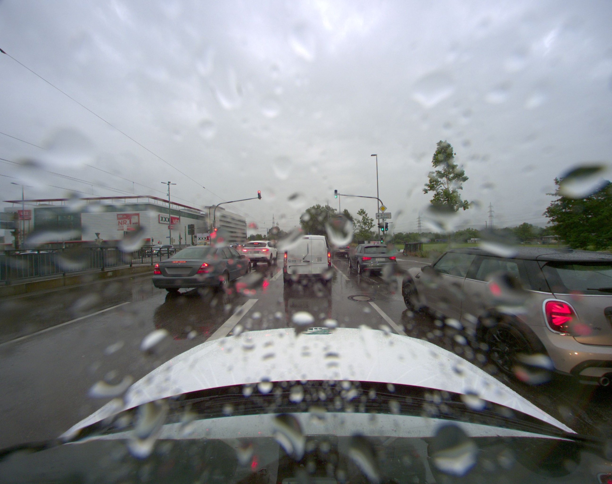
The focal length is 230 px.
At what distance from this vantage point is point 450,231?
1643 centimetres

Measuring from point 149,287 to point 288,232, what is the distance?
4.21m

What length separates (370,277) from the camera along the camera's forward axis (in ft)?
31.8

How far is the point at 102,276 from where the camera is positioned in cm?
915

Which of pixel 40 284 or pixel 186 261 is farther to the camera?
pixel 40 284

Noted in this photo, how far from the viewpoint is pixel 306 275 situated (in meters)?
7.64

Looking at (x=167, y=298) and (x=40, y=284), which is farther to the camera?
(x=40, y=284)

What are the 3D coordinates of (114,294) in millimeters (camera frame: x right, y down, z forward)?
(-8254, 2235, 9660)

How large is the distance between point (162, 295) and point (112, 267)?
6.15 m

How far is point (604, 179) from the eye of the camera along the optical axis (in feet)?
85.4

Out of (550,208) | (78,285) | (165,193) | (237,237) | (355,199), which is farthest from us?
(165,193)

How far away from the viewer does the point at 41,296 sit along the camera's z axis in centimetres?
663

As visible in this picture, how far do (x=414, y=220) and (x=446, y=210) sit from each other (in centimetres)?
577

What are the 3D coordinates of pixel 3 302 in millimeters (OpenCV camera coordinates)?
(-7802, 1545, 5832)

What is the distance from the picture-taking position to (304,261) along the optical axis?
774 centimetres

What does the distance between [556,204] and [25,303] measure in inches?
1902

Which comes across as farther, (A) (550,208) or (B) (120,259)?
(A) (550,208)

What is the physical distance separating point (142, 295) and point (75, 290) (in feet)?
12.0

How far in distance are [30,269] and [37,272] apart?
0.24 metres

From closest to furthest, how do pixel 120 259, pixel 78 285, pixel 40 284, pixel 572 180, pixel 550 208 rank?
1. pixel 40 284
2. pixel 78 285
3. pixel 120 259
4. pixel 572 180
5. pixel 550 208

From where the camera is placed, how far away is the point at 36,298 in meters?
6.47

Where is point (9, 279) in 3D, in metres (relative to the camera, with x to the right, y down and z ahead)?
(-8.43, 1.06, 6.42)

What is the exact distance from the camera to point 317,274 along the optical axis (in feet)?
25.3
